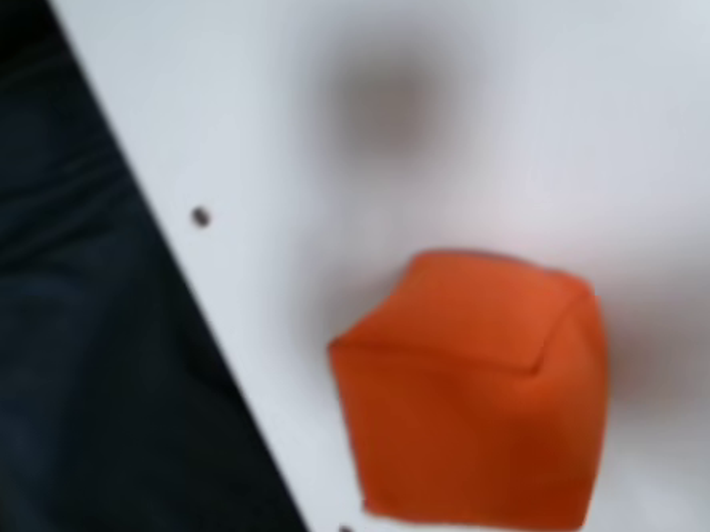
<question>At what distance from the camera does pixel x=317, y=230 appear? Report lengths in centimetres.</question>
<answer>Around 20.6 cm.</answer>
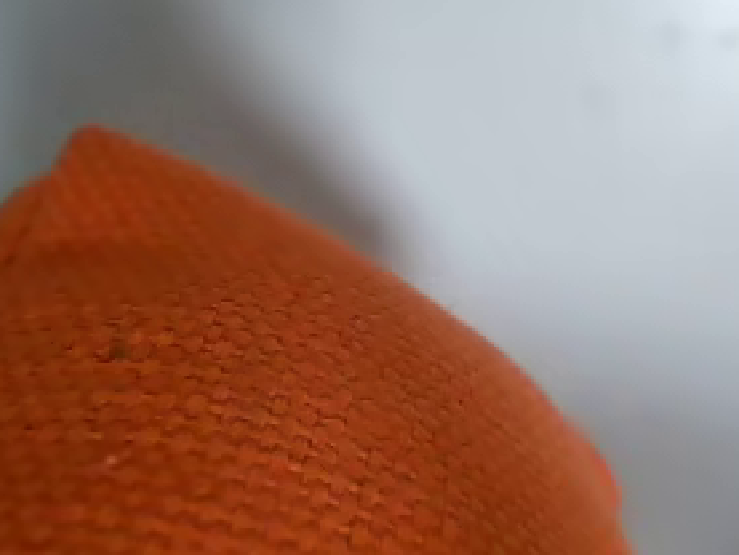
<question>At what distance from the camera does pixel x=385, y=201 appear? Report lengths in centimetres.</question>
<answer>Around 15.5 cm.</answer>
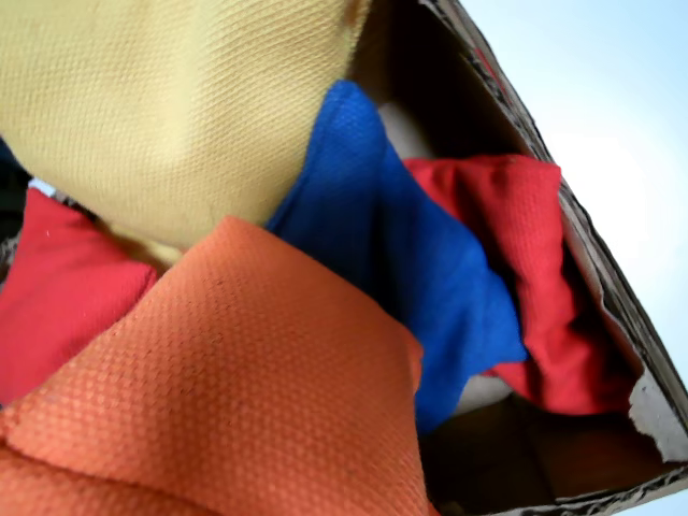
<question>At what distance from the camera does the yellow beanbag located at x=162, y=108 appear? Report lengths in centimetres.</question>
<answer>Around 7.5 cm.</answer>
